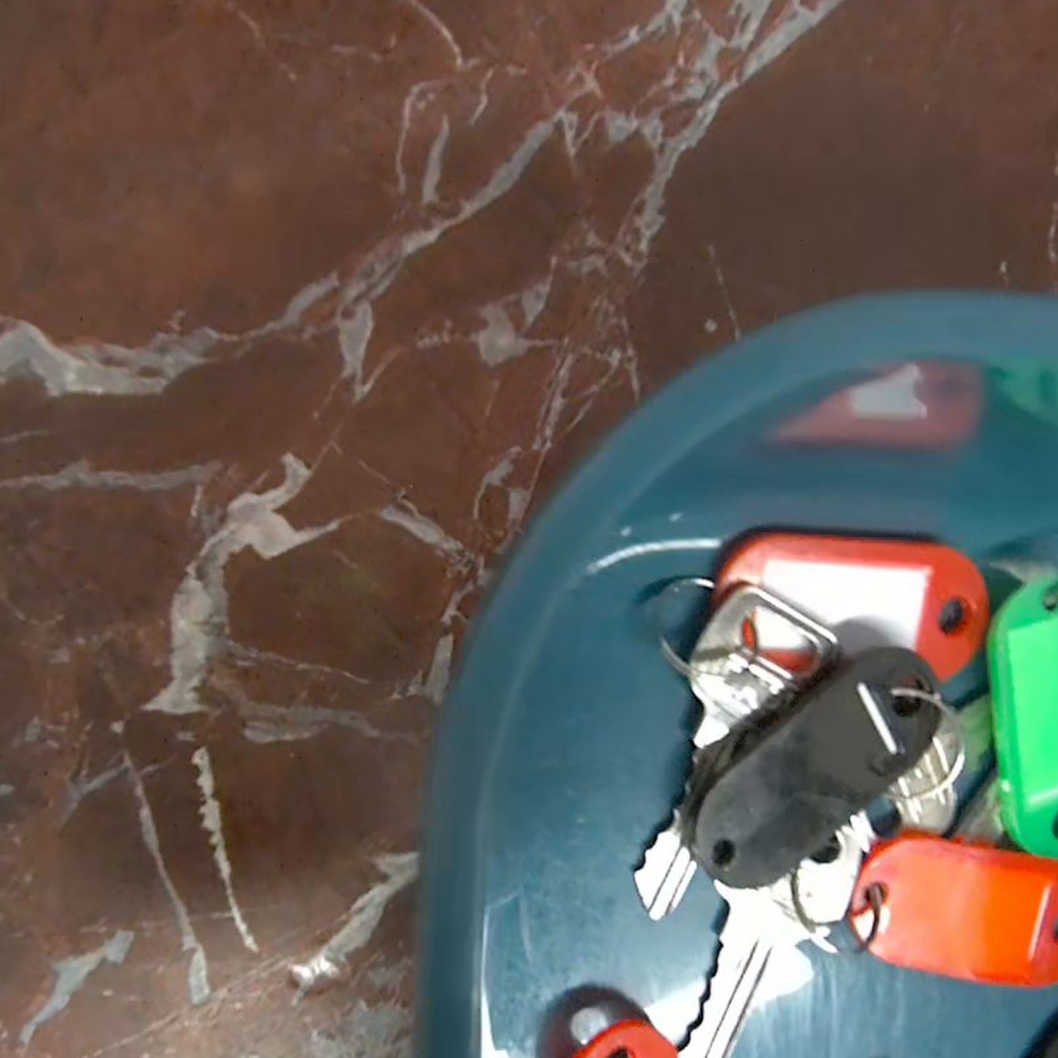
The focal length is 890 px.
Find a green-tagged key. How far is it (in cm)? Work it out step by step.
Pixel: (1042, 641)
Edge pixels: (1045, 577), (1056, 857)
Apparent size = sqrt((1056 - 1045)**2 + (857 - 577)**2) = 280 px
True size ~ 4.7 cm
Depth = focal length * true size / apparent size = 890 * 4.7 / 280 = 14.9 cm
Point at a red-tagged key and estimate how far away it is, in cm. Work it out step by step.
Pixel: (963, 909)
Edge pixels: (960, 977), (988, 846)
Apparent size = sqrt((988 - 960)**2 + (977 - 846)**2) = 134 px
True size ~ 2.2 cm
Depth = focal length * true size / apparent size = 890 * 2.2 / 134 = 14.6 cm
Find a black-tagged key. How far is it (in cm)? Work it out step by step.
Pixel: (815, 757)
Edge pixels: (692, 852), (932, 672)
Apparent size = sqrt((932 - 692)**2 + (852 - 672)**2) = 300 px
True size ~ 5.1 cm
Depth = focal length * true size / apparent size = 890 * 5.1 / 300 = 15.1 cm
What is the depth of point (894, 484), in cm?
14.5
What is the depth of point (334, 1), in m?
0.14
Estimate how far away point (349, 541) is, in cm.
14.0
